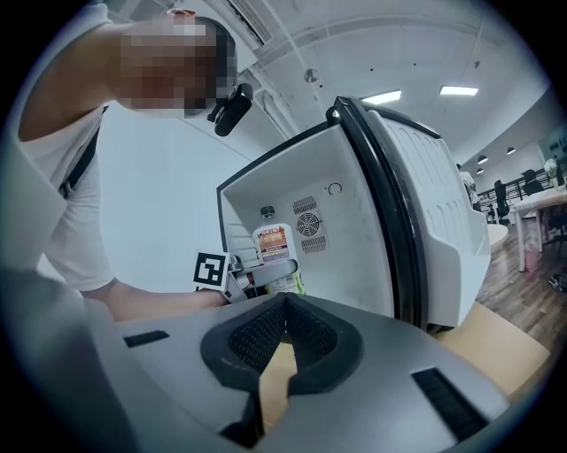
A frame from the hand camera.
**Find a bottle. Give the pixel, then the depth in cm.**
<273, 252>, 24.3 centimetres

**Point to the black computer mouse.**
I can't tell, because I don't see any black computer mouse.

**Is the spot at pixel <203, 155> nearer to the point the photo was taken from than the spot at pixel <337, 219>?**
no

